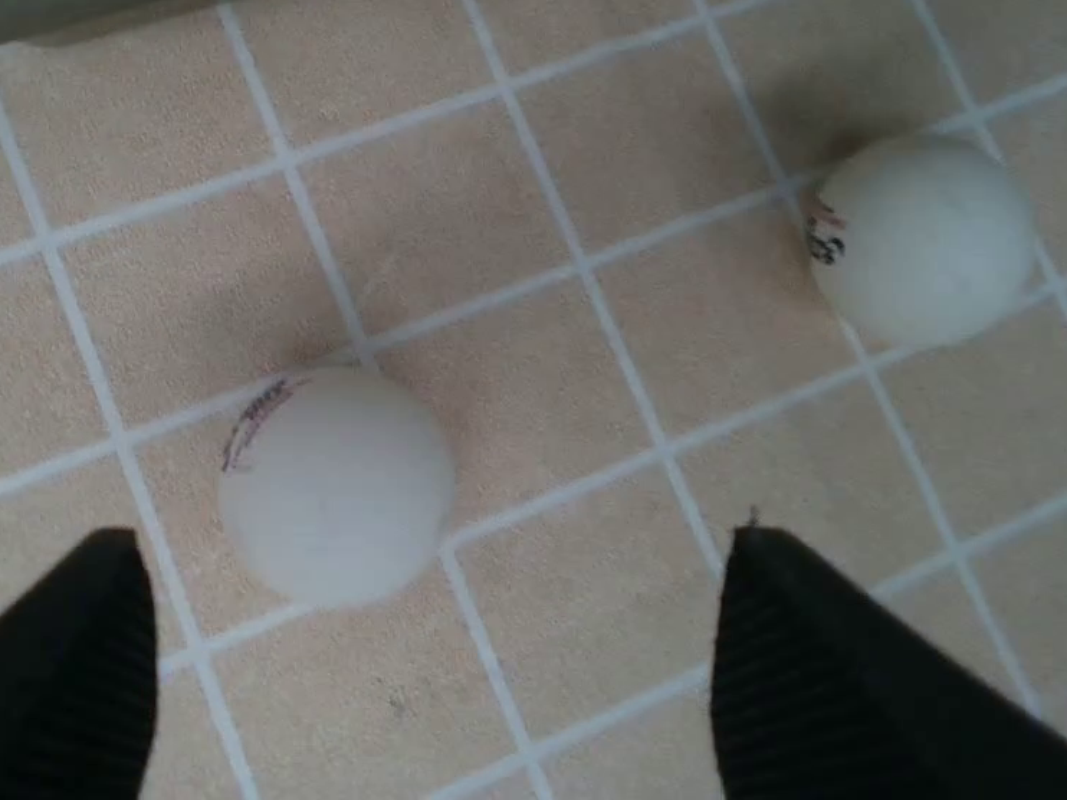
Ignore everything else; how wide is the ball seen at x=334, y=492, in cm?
3.8

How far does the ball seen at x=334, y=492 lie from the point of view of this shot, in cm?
20.2

